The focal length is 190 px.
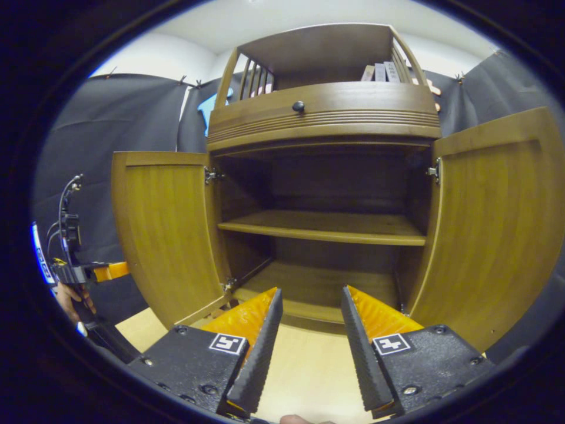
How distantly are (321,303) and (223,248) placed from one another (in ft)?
1.133

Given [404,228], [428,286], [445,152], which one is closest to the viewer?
[445,152]

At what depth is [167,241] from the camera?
1.281 ft

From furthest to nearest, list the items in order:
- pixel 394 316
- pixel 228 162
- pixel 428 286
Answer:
pixel 228 162 → pixel 428 286 → pixel 394 316

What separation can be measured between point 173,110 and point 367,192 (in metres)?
1.239

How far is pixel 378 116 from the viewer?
0.284 meters

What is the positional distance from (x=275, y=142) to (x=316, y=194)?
0.330 m

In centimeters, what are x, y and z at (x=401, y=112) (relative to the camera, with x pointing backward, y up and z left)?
(-26.3, 22.4, -21.7)

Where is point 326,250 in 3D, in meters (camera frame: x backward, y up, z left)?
(-0.711, -0.172, -0.172)

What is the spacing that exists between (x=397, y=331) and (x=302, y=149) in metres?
0.437

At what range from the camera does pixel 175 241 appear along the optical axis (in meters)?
0.409

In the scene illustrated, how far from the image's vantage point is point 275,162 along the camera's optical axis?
0.719 m

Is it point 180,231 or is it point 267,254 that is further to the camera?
point 267,254

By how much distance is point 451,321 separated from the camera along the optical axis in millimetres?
141

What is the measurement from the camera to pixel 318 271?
69.2cm

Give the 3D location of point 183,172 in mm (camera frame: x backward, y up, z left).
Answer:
(-414, 109, 248)

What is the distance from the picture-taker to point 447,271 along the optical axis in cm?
19.6

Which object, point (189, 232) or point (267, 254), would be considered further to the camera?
point (267, 254)

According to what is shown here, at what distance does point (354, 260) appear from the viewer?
67.1 centimetres

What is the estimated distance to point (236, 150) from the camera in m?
0.440

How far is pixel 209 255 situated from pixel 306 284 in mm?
344

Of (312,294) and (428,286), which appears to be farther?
(312,294)

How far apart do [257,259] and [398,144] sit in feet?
2.054
